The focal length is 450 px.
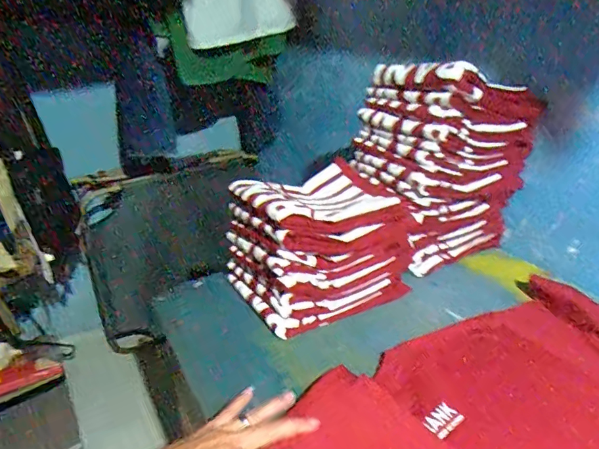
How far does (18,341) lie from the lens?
1.27 m

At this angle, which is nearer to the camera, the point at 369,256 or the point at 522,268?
the point at 369,256

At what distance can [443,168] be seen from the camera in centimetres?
77.0

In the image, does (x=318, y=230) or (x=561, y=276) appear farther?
(x=561, y=276)

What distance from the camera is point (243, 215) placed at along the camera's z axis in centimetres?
76.1

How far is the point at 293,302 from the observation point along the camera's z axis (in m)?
0.70

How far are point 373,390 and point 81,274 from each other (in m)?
1.01

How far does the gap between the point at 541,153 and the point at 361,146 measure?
340 millimetres

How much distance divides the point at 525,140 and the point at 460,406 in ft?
1.67

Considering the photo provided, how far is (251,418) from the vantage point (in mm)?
496

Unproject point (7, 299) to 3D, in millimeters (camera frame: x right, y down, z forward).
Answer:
(-748, 193, 1157)

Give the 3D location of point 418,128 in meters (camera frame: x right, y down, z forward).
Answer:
(0.206, -0.166, 0.779)

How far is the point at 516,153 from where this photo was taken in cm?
84.6

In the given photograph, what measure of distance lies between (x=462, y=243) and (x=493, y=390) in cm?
33.9

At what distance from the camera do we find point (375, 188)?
865mm

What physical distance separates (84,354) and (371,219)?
1.37 m

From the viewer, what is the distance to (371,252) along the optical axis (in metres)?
0.75

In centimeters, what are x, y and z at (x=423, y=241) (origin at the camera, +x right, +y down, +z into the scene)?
(22.5, 3.2, 82.0)

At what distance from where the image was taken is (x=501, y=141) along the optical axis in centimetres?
80.7

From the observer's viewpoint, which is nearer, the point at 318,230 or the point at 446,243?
the point at 318,230

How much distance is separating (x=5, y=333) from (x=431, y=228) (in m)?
1.15

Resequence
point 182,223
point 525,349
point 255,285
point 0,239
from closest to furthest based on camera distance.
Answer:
point 525,349, point 255,285, point 182,223, point 0,239

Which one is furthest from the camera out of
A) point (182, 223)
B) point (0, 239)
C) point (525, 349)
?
point (0, 239)
